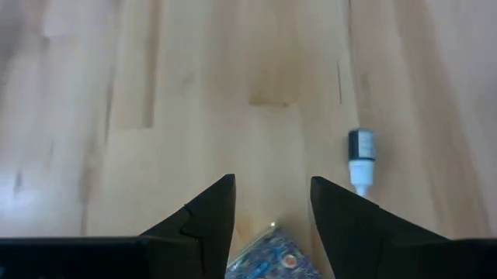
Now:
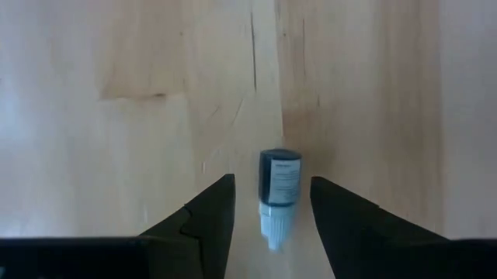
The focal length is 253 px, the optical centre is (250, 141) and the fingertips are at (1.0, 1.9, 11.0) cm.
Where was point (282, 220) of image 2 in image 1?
[368, 169]
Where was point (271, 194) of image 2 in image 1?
[360, 151]
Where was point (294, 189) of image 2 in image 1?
[374, 149]
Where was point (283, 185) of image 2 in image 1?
[366, 146]
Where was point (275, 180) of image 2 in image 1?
[361, 142]
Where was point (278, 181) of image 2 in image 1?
[363, 143]
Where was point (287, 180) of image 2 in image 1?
[369, 143]
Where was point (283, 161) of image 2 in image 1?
[365, 131]
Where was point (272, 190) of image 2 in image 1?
[360, 148]
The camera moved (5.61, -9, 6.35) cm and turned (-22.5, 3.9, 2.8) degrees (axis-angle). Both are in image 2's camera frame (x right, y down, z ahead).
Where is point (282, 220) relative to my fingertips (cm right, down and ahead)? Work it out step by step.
Match in image 1: (368, 169)
Lens distortion: small
Without the rotation = (368, 169) rotated by (22.5, -3.9, -2.8) degrees = (350, 63)
Disparity in y = 63 − 220 = -157 px
Pixels from centre = 63 − 141 = -78 px
Depth = (focal length × move down − pixels from centre × move ahead) ÷ disparity = (253 × (-9) − (-78) × 6.35) ÷ (-157) = (-2277 − (-495.3)) ÷ (-157) = -1781.7 ÷ (-157) = 11.3 cm
Right of the camera = (x − centre x) × depth ÷ focal length = (282 − 250) × 11.3 ÷ 253 = 1.4 cm
Down from the camera = (y − centre y) × depth ÷ focal length = (220 − 141) × 11.3 ÷ 253 = 3.5 cm
Offset = (right, down, depth) − fingertips = (1.4, 3.5, 11.3) − (1.0, 1.9, 11.0) = (0.4, 1.6, 0.3) cm
Between the fingers? maybe
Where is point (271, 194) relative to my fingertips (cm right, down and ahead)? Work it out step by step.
Match in image 1: (360, 151)
Lens distortion: small
Without the rotation = (360, 151) rotated by (22.5, -3.9, -2.8) degrees = (344, 44)
Disparity in y = 44 − 194 = -150 px
Pixels from centre = 44 − 141 = -97 px
Depth = (focal length × move down − pixels from centre × move ahead) ÷ disparity = (253 × (-9) − (-97) × 6.35) ÷ (-150) = (-2277 − (-615.95)) ÷ (-150) = -1661.05 ÷ (-150) = 11.1 cm
Right of the camera = (x − centre x) × depth ÷ focal length = (271 − 250) × 11.1 ÷ 253 = 0.9 cm
Down from the camera = (y − centre y) × depth ÷ focal length = (194 − 141) × 11.1 ÷ 253 = 2.3 cm
Offset = (right, down, depth) − fingertips = (0.9, 2.3, 11.1) − (1.0, 1.9, 11.0) = (-0.1, 0.4, 0.1) cm
Between the fingers? yes
